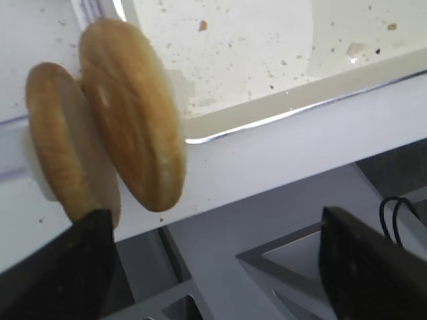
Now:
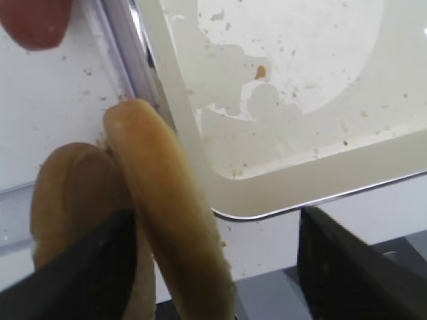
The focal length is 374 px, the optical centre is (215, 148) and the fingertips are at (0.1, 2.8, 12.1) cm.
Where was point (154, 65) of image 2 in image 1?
[121, 8]
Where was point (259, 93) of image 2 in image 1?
[202, 43]
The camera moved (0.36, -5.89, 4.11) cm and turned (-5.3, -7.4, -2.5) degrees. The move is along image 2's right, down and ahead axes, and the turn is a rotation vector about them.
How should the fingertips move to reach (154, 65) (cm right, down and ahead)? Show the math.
Match in image 1: (121, 8)
Lens distortion: small
Without the rotation = (121, 8) rotated by (5.3, 7.4, 2.5) degrees = (175, -32)
Parallax in y = -32 - 65 = -97 px
Pixels from centre = -32 - 148 = -180 px
Depth = (focal length * move down - pixels from centre * move ahead) / parallax = (374 * (-5.89) - (-180) * 4.11) / (-97) = (-2202.86 - (-739.8)) / (-97) = -1463.06 / (-97) = 15.1 cm
Right of the camera = (x - centre x) * depth / focal length = (154 - 215) * 15.1 / 374 = -2.5 cm
Down from the camera = (y - centre y) * depth / focal length = (65 - 148) * 15.1 / 374 = -3.4 cm
From the fingertips = (right, down, depth) - fingertips = (-2.5, -3.4, 15.1) - (0.1, 2.8, 12.1) = (-2.6, -6.2, 3.0) cm
Would the fingertips close on that exact spot? no
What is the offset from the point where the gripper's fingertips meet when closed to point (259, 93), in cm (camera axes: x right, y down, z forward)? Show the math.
Match in image 1: (202, 43)
Lens distortion: small
Without the rotation = (202, 43) rotated by (5.3, 7.4, 2.5) degrees = (256, 5)
Parallax in y = 5 - 93 = -88 px
Pixels from centre = 5 - 148 = -143 px
Depth = (focal length * move down - pixels from centre * move ahead) / parallax = (374 * (-5.89) - (-143) * 4.11) / (-88) = (-2202.86 - (-587.73)) / (-88) = -1615.13 / (-88) = 18.4 cm
Right of the camera = (x - centre x) * depth / focal length = (259 - 215) * 18.4 / 374 = 2.2 cm
Down from the camera = (y - centre y) * depth / focal length = (93 - 148) * 18.4 / 374 = -2.7 cm
From the fingertips = (right, down, depth) - fingertips = (2.2, -2.7, 18.4) - (0.1, 2.8, 12.1) = (2.1, -5.5, 6.3) cm
Would the fingertips close on that exact spot? no
